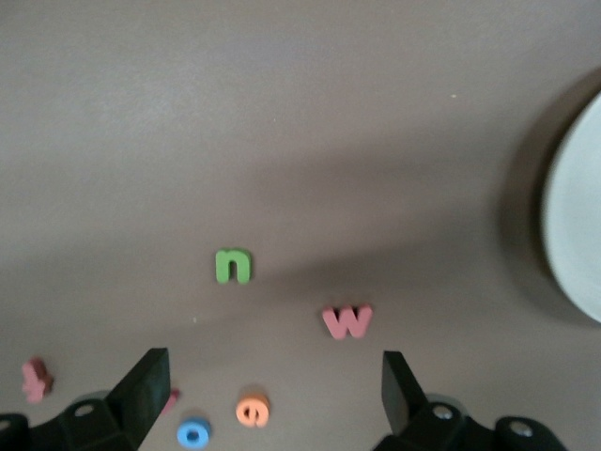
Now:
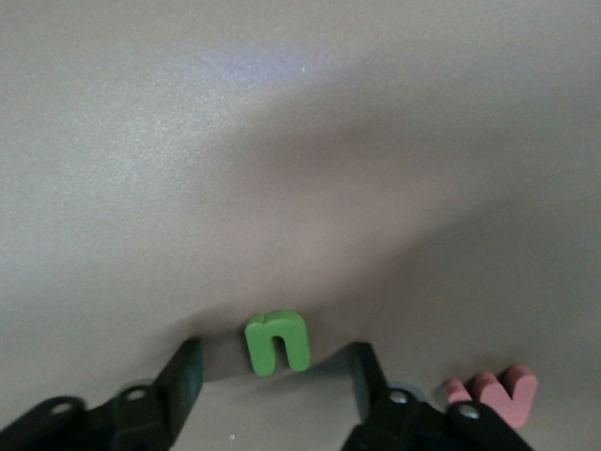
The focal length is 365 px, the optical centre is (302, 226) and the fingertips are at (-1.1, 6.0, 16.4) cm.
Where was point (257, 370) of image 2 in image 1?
[218, 279]
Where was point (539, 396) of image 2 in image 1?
[372, 320]
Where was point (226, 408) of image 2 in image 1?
[194, 300]
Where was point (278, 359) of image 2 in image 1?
[231, 274]
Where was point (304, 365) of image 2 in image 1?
[246, 281]
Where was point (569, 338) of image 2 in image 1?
[394, 292]
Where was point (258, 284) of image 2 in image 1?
[228, 230]
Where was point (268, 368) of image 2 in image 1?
[225, 278]
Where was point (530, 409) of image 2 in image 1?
[365, 327]
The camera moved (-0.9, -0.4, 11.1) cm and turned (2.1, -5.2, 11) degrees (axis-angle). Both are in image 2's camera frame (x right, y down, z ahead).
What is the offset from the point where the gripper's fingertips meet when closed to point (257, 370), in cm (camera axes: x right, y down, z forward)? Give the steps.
In image 1: (218, 279)
Lens distortion: small
Corrected for the turn = (218, 279) rotated by (-2.1, 5.2, -11) degrees = (264, 304)
Disparity in y = 304 − 370 = -66 px
Pixels from centre = 304 − 226 = 78 px
Depth = (focal length × move down − pixels from centre × move ahead) / disparity = (365 × (-0.4) − 78 × 11.1) / (-66) = (-146 − 865.8) / (-66) = -1011.8 / (-66) = 15.3 cm
Right of the camera = (x − centre x) × depth / focal length = (257 − 302) × 15.3 / 365 = -1.9 cm
Down from the camera = (y − centre y) × depth / focal length = (370 − 226) × 15.3 / 365 = 6.0 cm
Offset = (right, down, depth) − fingertips = (-1.9, 6.0, 15.3) − (-1.1, 6.0, 16.4) = (-0.8, 0.0, -1.1) cm
Would closing now pinch that exact spot? yes
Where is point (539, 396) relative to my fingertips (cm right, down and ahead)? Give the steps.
In image 1: (372, 320)
Lens distortion: small
Corrected for the turn = (372, 320) rotated by (-2.1, 5.2, -11) degrees = (426, 318)
Disparity in x = 426 − 539 = -113 px
Pixels from centre = 426 − 302 = 124 px
Depth = (focal length × move right − pixels from centre × move ahead) / disparity = (365 × (-0.9) − 124 × 11.1) / (-113) = (-328.5 − 1376.4) / (-113) = -1704.9 / (-113) = 15.1 cm
Right of the camera = (x − centre x) × depth / focal length = (539 − 302) × 15.1 / 365 = 9.8 cm
Down from the camera = (y − centre y) × depth / focal length = (396 − 226) × 15.1 / 365 = 7.0 cm
Offset = (right, down, depth) − fingertips = (9.8, 7.0, 15.1) − (-1.1, 6.0, 16.4) = (10.9, 1.0, -1.3) cm
Would closing now pinch that exact spot? no
